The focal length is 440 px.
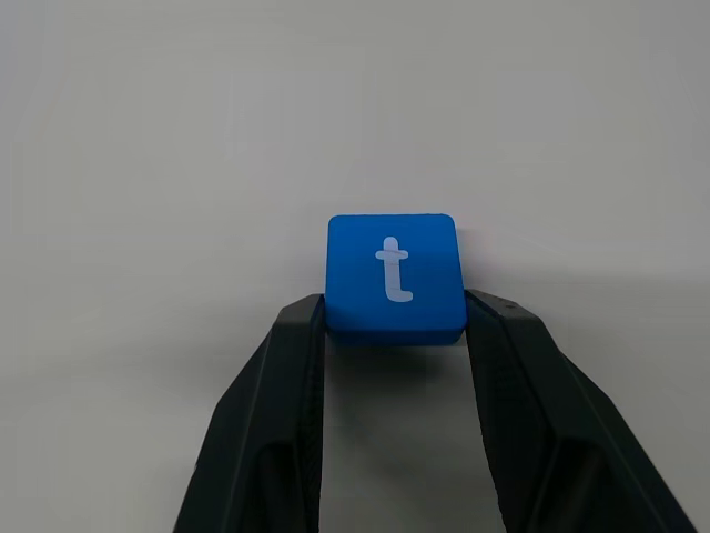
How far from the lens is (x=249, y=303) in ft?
0.386

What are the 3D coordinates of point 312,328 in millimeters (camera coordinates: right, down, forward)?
(-7, 11, 78)

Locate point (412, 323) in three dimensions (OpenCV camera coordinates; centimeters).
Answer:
(1.3, 1.2, 9.3)

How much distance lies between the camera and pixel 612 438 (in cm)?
6.1

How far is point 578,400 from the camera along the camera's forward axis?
0.063 meters

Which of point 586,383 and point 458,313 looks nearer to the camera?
point 586,383

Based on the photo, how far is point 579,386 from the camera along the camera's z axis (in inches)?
2.55

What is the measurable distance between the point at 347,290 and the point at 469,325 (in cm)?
2.7

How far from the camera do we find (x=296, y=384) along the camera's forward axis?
66 mm

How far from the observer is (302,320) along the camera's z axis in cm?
8.0

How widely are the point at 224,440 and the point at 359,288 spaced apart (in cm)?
4.6

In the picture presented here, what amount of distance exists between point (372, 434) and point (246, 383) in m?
0.044

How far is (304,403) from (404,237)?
0.170 ft

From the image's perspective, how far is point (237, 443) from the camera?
0.060 m

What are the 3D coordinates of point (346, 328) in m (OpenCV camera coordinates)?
(-0.001, 0.013, 0.093)

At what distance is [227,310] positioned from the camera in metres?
0.116

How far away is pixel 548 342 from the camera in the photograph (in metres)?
0.071

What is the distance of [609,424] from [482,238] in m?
0.072

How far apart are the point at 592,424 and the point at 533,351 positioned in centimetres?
1.3

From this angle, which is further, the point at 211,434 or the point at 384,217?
the point at 384,217

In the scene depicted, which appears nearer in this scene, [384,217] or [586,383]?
[586,383]
